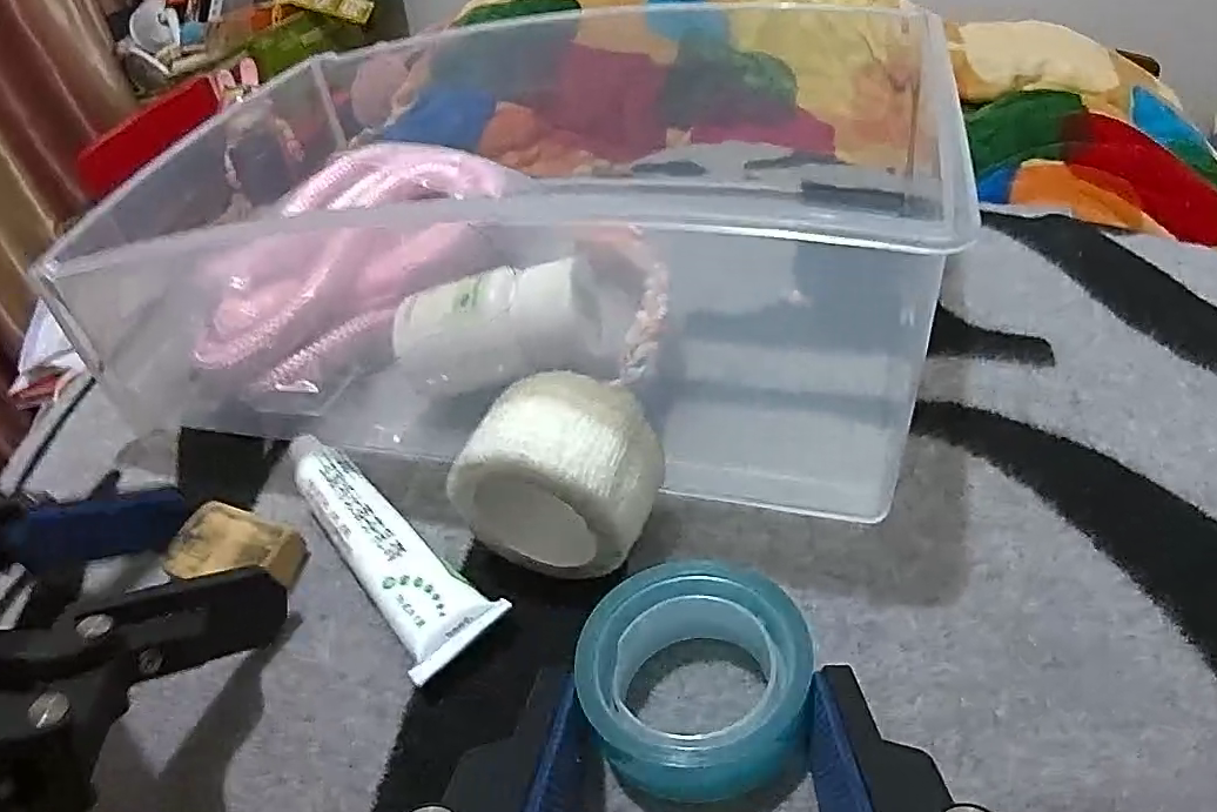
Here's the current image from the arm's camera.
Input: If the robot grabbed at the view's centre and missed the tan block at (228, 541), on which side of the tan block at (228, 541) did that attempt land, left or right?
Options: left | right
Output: right
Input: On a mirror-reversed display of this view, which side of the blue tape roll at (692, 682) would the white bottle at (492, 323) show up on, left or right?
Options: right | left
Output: right
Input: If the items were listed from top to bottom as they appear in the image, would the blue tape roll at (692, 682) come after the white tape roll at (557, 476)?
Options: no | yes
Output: yes
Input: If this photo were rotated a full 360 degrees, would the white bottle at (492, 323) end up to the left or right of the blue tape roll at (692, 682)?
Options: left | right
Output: left
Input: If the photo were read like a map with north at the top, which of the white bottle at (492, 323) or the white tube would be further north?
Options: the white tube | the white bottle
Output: the white bottle
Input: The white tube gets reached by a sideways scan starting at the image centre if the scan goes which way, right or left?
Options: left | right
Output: left
